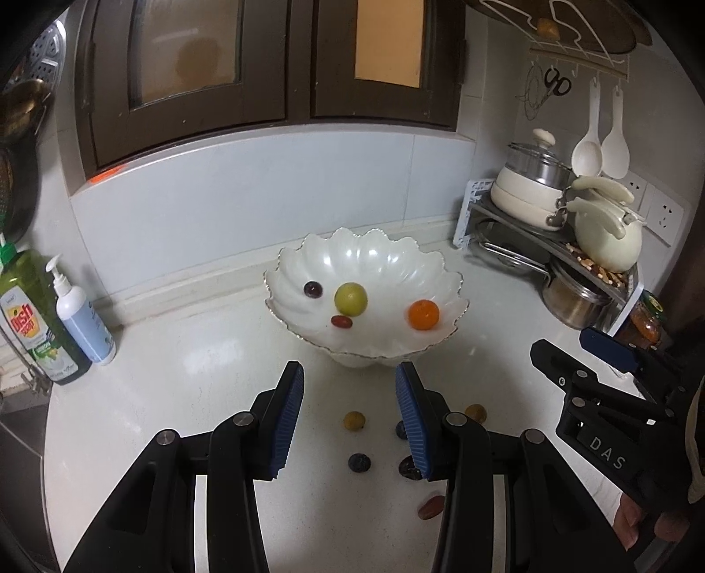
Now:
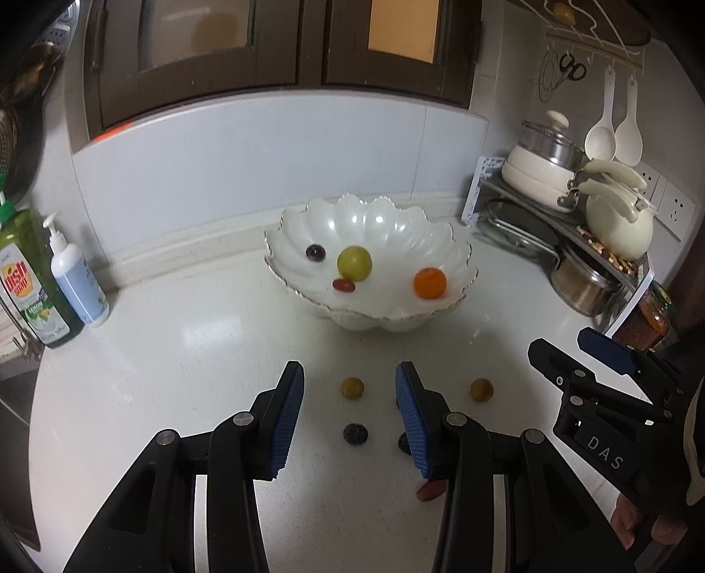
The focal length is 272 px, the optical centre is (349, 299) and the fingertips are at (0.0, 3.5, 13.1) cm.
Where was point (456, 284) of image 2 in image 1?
[448, 315]
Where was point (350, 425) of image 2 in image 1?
[354, 455]
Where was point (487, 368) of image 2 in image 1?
[481, 393]
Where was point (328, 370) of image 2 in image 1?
[329, 405]
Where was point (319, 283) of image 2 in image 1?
[318, 321]
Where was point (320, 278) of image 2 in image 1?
[319, 315]
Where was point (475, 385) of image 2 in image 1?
[469, 409]
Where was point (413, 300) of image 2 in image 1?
[408, 332]
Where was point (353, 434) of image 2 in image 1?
[357, 463]
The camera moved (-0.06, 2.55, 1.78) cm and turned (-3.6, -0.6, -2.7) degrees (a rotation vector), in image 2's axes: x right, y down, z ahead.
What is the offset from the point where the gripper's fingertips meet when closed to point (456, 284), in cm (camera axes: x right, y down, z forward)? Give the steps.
Same point in image 1: (448, 315)
Lens distortion: too large to triangulate
Depth by eye: about 33.6 cm
Right of the camera: about 14.0 cm
Down from the camera: about -2.0 cm
Offset = (right, down, depth) - fingertips = (14.0, -2.0, 33.6) - (0.0, 3.5, 13.1) = (14.0, -5.5, 20.5) cm
Would the fingertips close on that exact spot? no
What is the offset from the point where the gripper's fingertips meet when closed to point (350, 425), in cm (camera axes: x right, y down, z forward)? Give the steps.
Same point in image 1: (354, 455)
Lens distortion: too large to triangulate
Depth by eye: about 23.3 cm
Right of the camera: about 0.1 cm
Down from the camera: about 11.7 cm
Offset = (right, down, depth) - fingertips = (0.1, 11.7, 23.3) - (0.0, 3.5, 13.1) = (0.1, 8.2, 10.2) cm
Would the fingertips close on that exact spot? no
